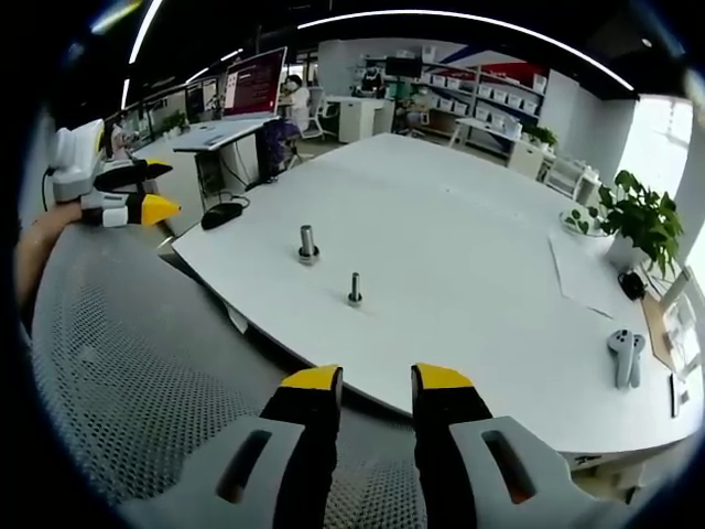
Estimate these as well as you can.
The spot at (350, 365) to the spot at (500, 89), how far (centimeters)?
558 centimetres.
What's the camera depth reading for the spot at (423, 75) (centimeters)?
393 centimetres.
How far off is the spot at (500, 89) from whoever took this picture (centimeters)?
321 centimetres.
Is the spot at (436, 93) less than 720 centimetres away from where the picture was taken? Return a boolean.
True
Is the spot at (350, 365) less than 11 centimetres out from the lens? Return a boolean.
False
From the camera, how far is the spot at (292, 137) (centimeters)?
201 centimetres.
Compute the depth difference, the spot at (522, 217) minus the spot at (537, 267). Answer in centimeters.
16 centimetres.
